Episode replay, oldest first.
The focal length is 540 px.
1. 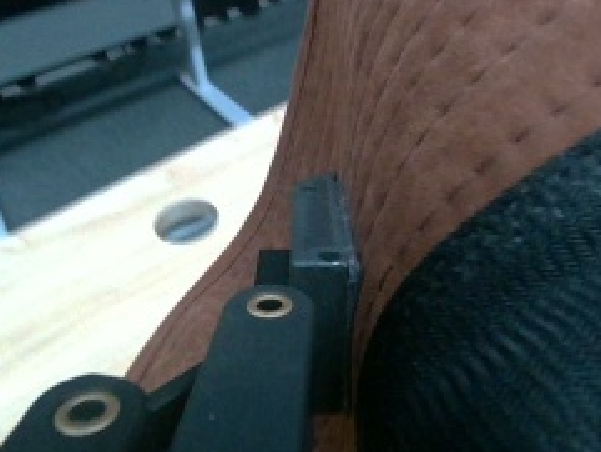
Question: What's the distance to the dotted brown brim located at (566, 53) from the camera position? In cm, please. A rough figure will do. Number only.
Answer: 7

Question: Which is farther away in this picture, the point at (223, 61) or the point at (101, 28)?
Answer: point at (223, 61)

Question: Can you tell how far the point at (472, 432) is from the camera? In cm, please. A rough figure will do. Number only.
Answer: 6

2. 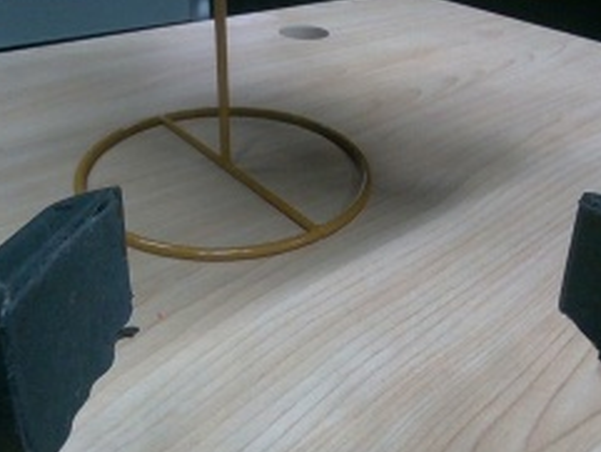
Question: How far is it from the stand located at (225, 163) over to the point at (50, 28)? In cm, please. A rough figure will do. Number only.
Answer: 155

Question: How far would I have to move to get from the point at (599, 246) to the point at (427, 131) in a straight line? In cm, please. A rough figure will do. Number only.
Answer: 28

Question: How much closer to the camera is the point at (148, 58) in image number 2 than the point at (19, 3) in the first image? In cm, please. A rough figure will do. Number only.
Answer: 116

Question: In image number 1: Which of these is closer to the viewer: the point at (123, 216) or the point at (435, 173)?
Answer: point at (435, 173)

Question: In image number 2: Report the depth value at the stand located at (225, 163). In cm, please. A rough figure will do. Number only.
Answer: 30

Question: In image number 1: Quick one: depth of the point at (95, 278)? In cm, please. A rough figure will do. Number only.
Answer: 39

